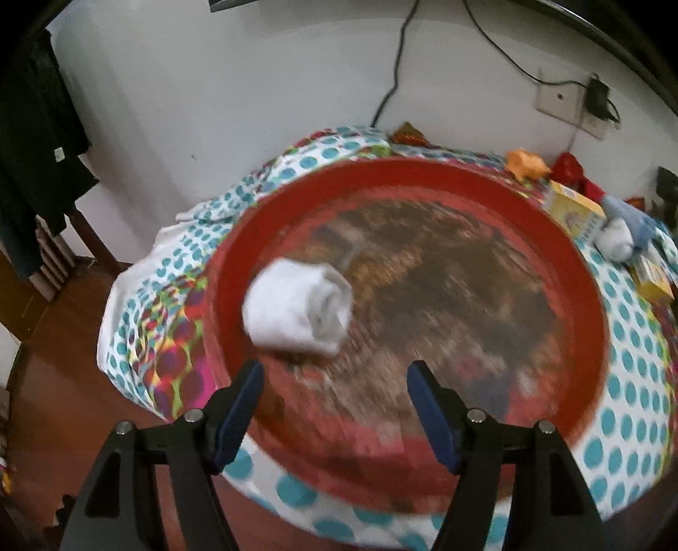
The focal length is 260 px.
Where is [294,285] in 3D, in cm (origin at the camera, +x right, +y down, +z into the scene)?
(-2.2, -0.4, 14.4)

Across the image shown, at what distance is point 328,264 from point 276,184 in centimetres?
17.0

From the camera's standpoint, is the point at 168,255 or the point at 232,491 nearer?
the point at 168,255

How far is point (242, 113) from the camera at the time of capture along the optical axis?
42.5 cm

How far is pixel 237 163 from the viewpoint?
533 mm

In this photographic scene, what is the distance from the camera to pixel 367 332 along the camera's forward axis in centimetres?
18.3

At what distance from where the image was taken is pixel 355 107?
0.378 meters

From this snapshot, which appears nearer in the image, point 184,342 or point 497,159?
point 184,342

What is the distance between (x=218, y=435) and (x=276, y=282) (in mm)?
101

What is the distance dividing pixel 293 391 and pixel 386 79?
1.523 ft

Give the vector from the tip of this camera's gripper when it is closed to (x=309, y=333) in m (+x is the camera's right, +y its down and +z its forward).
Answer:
(-0.013, -0.013, 0.006)

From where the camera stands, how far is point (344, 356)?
0.569 ft

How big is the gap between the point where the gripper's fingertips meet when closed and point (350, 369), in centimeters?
4.1

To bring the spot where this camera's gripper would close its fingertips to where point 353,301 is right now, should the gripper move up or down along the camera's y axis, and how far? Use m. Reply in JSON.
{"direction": "up", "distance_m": 0.027}

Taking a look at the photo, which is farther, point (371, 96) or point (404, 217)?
point (371, 96)

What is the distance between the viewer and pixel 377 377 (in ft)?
0.530

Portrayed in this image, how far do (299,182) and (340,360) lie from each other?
0.623 ft

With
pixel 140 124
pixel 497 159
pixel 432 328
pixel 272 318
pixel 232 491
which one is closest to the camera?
pixel 272 318

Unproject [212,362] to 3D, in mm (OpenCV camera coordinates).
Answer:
(-70, 41, 135)

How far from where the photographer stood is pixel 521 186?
0.296 m

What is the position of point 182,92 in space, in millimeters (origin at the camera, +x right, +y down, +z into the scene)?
(-349, -458, 384)

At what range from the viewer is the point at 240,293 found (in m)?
0.205

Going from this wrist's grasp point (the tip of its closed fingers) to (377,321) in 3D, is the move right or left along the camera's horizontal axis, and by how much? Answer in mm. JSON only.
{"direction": "right", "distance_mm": 32}

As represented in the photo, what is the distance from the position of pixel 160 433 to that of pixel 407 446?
13.0cm

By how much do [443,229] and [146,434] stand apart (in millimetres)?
276

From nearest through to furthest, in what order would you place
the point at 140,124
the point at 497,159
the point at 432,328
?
the point at 432,328 < the point at 497,159 < the point at 140,124

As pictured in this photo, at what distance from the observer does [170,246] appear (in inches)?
20.75
